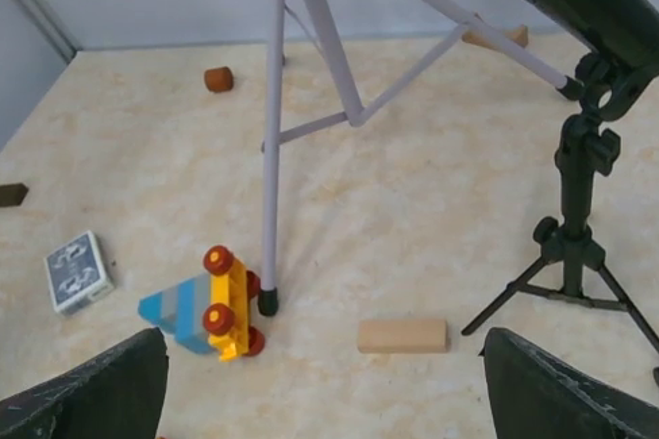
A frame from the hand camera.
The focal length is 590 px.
Operator: Could the gripper sweep through the whole right half of the photo and hit the toy block vehicle?
Robot: No
Operator: If the photo were mistakenly rotated 180 degrees and then flipped left-to-right, which side of centre would the toy block vehicle be on, right or left?
Robot: Left
